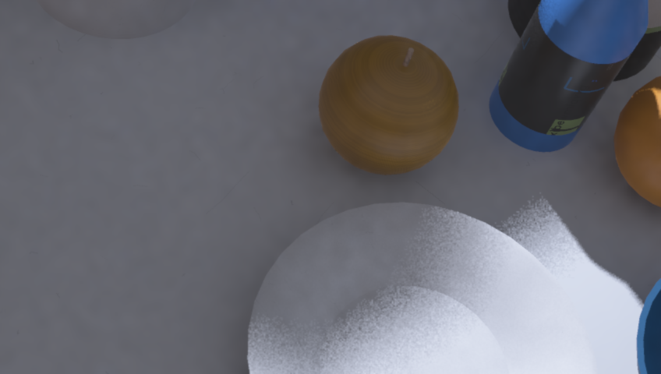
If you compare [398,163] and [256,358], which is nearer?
[256,358]

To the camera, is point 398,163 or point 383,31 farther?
point 383,31

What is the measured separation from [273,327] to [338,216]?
0.061 m

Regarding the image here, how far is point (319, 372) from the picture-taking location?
451mm

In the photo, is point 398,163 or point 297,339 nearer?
point 297,339

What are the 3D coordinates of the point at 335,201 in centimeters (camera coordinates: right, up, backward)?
(0.2, -0.7, -50.5)

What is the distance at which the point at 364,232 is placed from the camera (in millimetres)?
478

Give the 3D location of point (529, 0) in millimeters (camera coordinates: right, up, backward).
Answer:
(106, 99, -572)

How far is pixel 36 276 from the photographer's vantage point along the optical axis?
0.453 m

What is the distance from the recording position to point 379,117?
1.550ft

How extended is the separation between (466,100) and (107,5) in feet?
0.613

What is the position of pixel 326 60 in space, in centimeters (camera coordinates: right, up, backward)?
(-0.2, 6.5, -55.1)

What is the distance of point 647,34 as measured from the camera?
553 millimetres

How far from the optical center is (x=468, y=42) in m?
0.578

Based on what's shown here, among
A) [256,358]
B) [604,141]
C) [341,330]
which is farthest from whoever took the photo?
[604,141]

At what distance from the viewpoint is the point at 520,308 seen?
47.9 cm

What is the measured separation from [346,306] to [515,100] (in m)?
0.140

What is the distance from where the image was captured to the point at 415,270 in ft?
1.589

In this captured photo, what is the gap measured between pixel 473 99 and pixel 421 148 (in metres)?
0.086

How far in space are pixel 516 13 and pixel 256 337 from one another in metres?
0.254

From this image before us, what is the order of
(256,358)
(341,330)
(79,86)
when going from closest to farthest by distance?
(256,358)
(341,330)
(79,86)

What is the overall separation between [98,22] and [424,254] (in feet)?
0.633

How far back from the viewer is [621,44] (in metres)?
0.480
